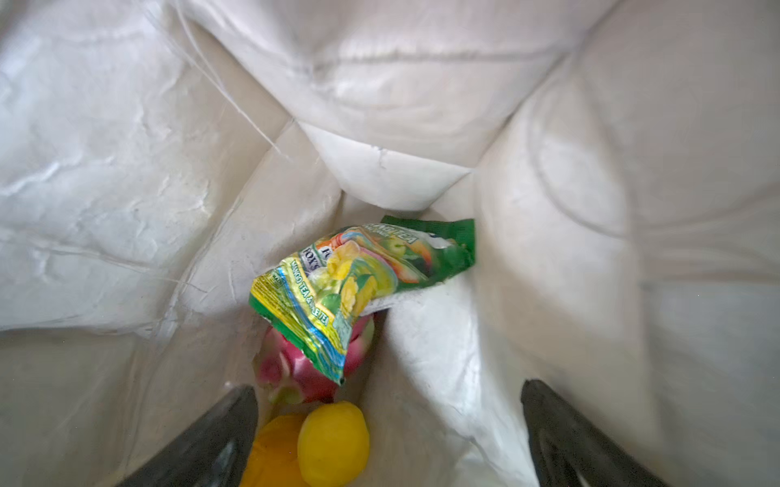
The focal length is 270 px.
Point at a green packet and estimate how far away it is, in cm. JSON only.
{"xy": [372, 261], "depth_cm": 17.5}
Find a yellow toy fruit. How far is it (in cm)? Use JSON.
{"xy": [334, 432], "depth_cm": 20.5}
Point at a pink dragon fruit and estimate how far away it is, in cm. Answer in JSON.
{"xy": [285, 372], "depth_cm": 20.1}
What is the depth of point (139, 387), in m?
0.167
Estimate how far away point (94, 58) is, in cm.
8.1
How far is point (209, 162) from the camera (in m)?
0.137
